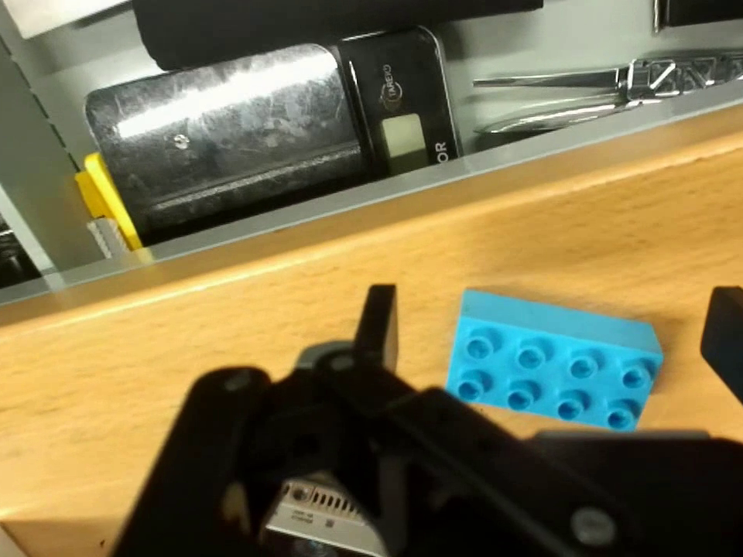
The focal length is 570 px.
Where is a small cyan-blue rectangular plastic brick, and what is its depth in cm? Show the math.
Pixel: (552, 363)
Opposite edges: (453, 343), (655, 381)
Size in pixels = sqrt((655 - 453)**2 + (381 - 343)**2) = 206 px
True size ~ 6.8 cm
Depth = focal length * true size / size in pixels = 570 * 6.8 / 206 = 18.8 cm
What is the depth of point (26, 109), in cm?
34.7
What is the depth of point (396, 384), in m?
0.106
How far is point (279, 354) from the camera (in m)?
0.218
